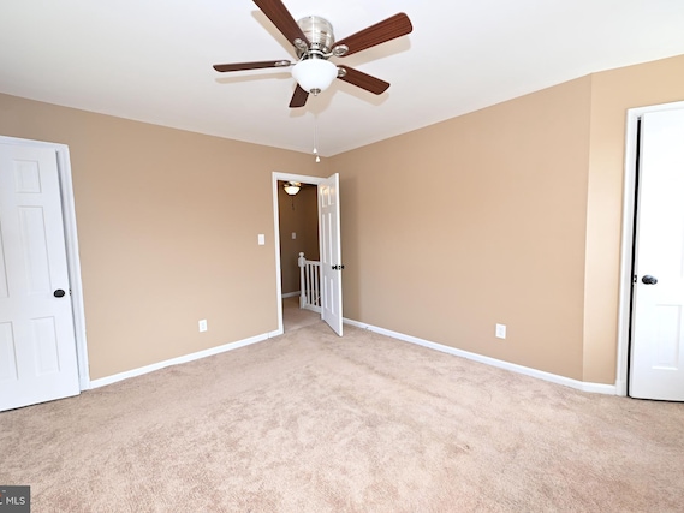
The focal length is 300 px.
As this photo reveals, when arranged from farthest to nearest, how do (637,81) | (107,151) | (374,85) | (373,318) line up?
(373,318), (107,151), (637,81), (374,85)

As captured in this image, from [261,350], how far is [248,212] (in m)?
1.63

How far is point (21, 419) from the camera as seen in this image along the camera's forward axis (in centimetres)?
214

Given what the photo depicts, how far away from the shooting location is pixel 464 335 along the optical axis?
313 centimetres

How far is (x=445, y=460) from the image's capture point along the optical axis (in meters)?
1.75

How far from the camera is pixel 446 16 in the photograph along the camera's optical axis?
1.63 metres

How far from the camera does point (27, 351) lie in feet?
7.61

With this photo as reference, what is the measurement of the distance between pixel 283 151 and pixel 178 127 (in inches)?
48.9

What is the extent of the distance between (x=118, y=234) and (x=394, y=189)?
290cm

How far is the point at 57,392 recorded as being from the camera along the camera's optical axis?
95.2 inches

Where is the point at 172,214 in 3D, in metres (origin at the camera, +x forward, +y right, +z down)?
(3.01, -1.73, -0.43)

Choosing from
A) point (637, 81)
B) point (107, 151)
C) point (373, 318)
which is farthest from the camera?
point (373, 318)

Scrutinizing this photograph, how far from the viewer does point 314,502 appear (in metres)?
1.48

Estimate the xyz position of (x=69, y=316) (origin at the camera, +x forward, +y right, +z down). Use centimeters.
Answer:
(247, -231, 51)

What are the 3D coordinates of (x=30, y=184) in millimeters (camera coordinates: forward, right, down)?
(2285, -2450, -566)

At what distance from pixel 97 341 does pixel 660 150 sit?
468 cm

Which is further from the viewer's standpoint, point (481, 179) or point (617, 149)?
point (481, 179)

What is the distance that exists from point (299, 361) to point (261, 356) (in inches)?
18.4

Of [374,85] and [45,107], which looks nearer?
[374,85]

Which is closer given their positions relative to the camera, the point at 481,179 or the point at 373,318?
the point at 481,179

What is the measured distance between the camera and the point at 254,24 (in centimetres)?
162

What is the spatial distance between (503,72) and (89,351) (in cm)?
407

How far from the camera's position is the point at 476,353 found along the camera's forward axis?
3057 mm
